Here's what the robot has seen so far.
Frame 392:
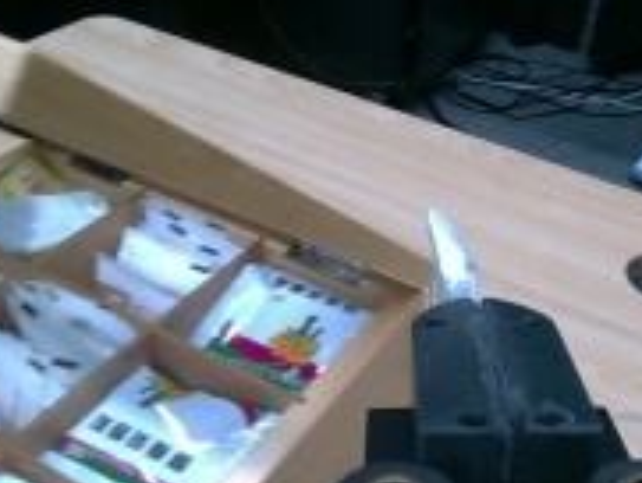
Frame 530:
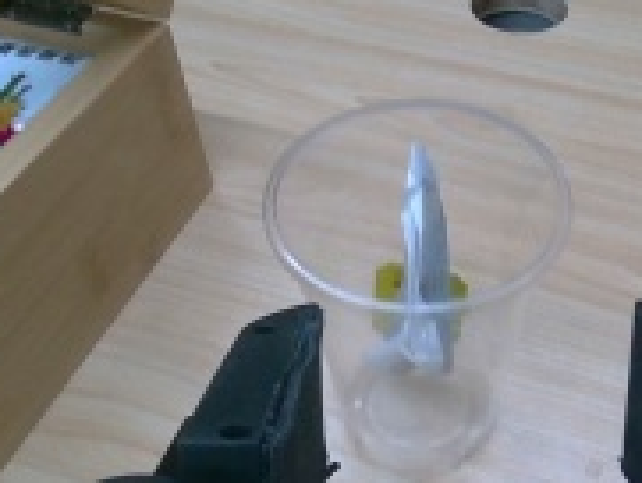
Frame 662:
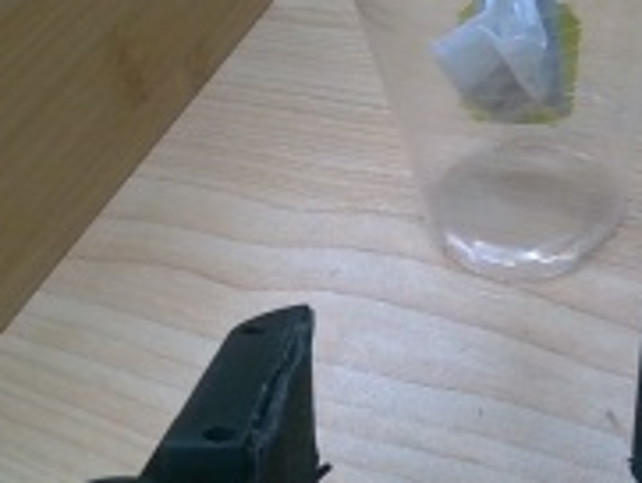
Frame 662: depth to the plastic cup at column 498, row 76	0.132 meters
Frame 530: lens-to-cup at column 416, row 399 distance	0.197 meters
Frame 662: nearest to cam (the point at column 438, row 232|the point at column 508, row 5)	the point at column 508, row 5
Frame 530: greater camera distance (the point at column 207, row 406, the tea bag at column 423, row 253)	the tea bag at column 423, row 253
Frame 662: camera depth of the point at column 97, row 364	0.192 meters
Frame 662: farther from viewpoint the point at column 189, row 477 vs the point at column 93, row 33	the point at column 93, row 33
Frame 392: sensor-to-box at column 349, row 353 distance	0.298 meters
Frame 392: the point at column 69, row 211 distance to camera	0.389 meters
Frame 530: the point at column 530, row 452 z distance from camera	0.230 meters
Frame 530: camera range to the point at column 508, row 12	0.403 meters
